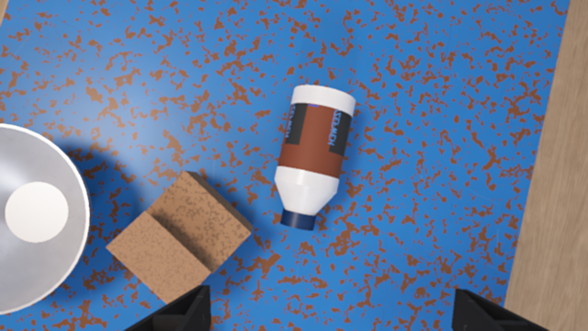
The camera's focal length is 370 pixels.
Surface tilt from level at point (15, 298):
64 degrees
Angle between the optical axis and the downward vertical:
5 degrees
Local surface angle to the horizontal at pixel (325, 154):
17 degrees
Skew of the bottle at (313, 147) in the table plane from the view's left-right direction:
78 degrees
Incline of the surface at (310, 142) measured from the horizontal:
14 degrees
